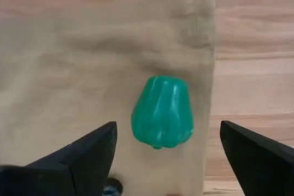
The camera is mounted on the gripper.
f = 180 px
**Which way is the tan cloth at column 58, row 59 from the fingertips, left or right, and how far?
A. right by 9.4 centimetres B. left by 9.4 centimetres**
B.

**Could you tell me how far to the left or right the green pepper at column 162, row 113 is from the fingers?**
left by 0.4 centimetres

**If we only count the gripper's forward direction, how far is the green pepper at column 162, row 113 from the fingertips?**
2.4 centimetres

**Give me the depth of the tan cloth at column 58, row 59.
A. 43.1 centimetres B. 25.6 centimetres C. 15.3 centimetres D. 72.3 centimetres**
C.

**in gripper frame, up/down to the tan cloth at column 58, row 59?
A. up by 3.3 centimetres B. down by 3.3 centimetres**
A.

